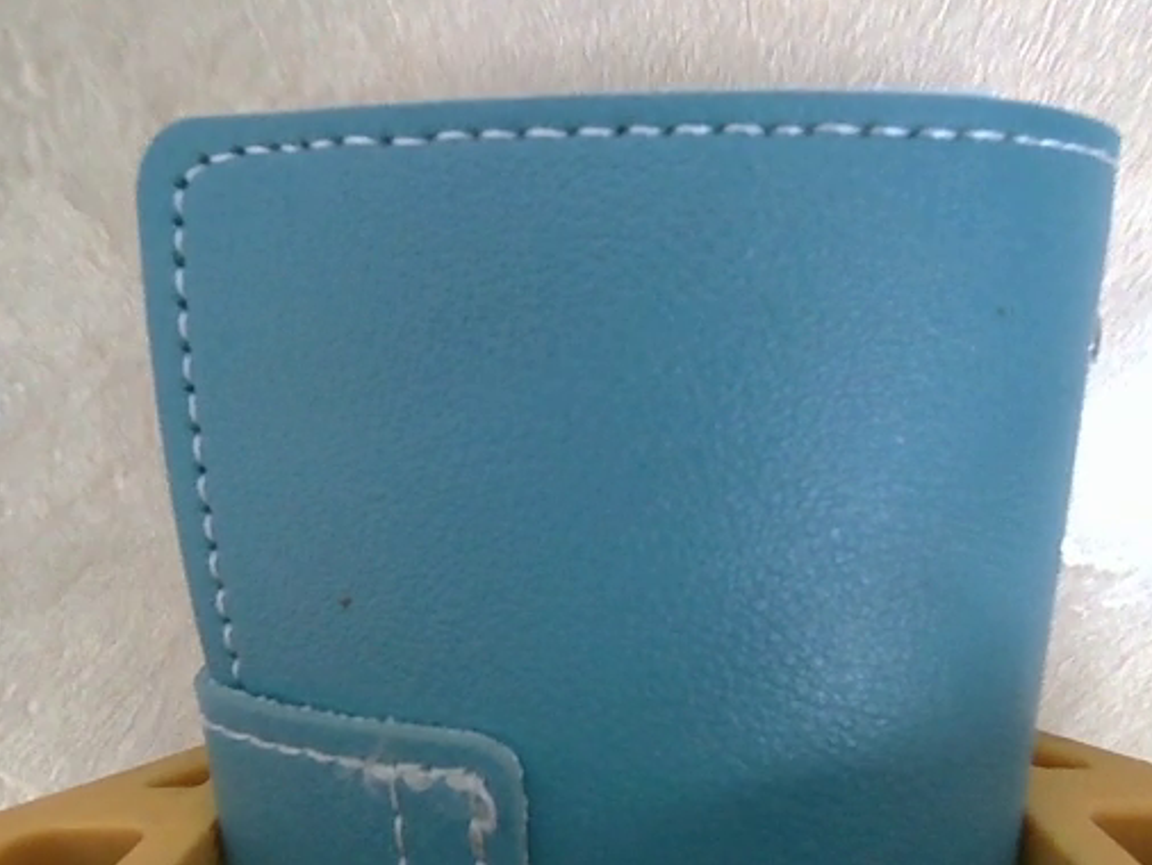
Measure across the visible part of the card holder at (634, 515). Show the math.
Real span ≈ 6.4 cm
Edges: (183, 541), (1059, 541)
Span in the image = 1059 - 183 = 876 px
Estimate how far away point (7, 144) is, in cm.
9.5
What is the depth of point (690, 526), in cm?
5.6
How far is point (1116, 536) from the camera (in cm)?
9.6
